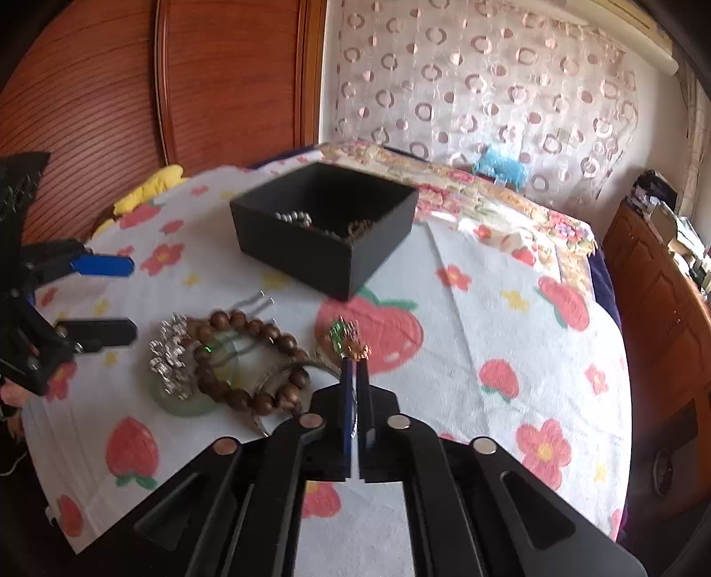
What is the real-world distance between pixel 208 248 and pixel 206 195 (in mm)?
149

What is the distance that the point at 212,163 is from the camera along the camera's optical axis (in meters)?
0.845

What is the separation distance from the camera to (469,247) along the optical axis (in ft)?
0.921

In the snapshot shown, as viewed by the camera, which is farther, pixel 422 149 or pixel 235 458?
pixel 422 149

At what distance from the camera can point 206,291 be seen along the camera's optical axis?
211 mm

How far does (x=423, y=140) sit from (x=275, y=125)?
1200mm

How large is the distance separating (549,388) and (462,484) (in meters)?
0.157

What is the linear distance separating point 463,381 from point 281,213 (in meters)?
0.235

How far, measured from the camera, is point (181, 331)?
164 mm

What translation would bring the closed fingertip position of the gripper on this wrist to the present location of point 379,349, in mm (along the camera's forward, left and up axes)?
(57, -16, 2)

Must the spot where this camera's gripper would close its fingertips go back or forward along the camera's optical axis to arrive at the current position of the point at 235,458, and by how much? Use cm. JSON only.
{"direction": "back", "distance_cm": 6.6}

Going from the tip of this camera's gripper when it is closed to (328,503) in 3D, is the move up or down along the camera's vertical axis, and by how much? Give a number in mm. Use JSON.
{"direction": "down", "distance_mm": 71}

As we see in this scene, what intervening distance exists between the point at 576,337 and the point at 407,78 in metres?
2.063

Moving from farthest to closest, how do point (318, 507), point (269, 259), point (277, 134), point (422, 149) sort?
1. point (422, 149)
2. point (277, 134)
3. point (269, 259)
4. point (318, 507)

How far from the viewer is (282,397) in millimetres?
137

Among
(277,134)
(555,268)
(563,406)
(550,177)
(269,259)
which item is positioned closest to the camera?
(563,406)

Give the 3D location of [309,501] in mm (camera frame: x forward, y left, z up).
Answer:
(114, 23, -107)

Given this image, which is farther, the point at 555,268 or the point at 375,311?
the point at 555,268

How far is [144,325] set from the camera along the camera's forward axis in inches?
7.07

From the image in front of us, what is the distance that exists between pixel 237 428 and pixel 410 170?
50.84 inches

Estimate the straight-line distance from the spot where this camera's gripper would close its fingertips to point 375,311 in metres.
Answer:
0.086

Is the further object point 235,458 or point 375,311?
point 375,311

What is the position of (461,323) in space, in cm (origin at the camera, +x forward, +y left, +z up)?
(20.6, -8.6, -1.9)

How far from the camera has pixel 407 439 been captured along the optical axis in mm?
72

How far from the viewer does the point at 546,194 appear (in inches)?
57.98

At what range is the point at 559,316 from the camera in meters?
0.219

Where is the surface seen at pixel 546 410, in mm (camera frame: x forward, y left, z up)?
(152, -141, -82)
